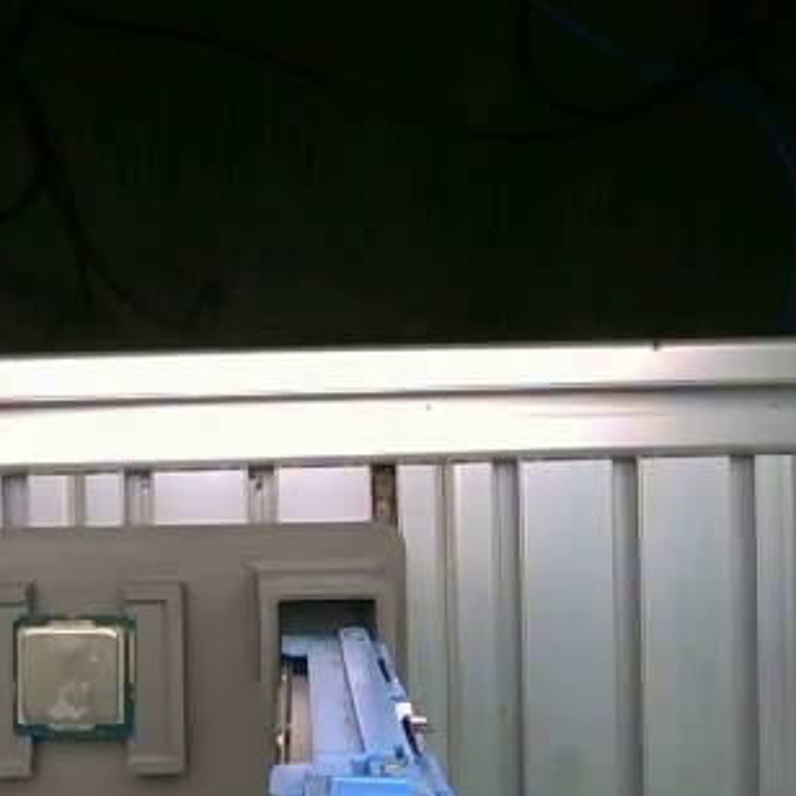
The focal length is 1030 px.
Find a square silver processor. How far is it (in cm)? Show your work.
Pixel: (76, 688)
Opposite edges: (74, 618), (74, 737)
Apparent size = 737 - 618 = 119 px
Actual size: about 3.6 cm
Depth = focal length * actual size / apparent size = 1030 * 3.6 / 119 = 31.2 cm
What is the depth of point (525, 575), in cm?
33.6
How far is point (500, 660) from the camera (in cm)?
33.7
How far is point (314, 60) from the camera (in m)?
1.161
